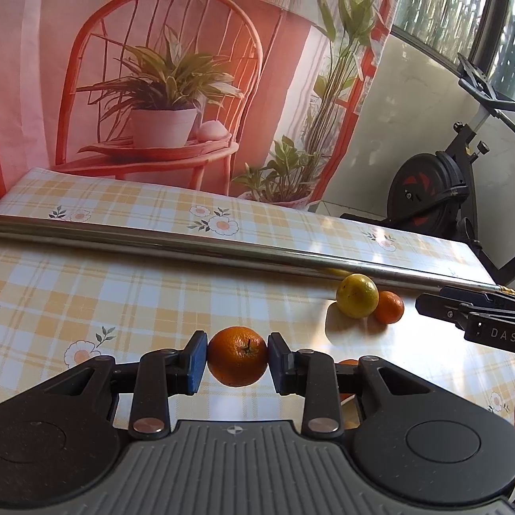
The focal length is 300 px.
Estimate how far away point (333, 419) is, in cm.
6.2
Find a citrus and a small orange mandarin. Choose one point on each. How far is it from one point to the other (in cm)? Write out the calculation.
Citrus: pixel (357, 295), depth ≈ 28.1 cm
Small orange mandarin: pixel (238, 355), depth ≈ 12.9 cm
Offset across the image ≈ 12.2 cm
Depth offset = 28.1 - 12.9 = 15.2 cm
Straight-line distance = √(offset across the image² + depth offset²) = √(12.2² + 15.2²) = 19.5 cm
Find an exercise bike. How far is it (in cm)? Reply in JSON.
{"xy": [439, 186], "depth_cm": 100.0}
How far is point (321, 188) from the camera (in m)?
1.049
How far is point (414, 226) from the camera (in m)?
1.154
